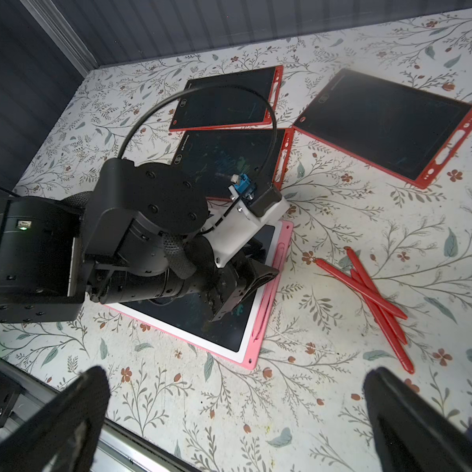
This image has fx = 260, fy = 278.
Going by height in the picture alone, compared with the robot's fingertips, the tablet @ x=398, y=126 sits higher.
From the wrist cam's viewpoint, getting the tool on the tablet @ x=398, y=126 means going up.
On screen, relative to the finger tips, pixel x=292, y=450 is lower.
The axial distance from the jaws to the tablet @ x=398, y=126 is 35 cm.
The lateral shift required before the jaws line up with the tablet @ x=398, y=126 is 23 cm to the right.
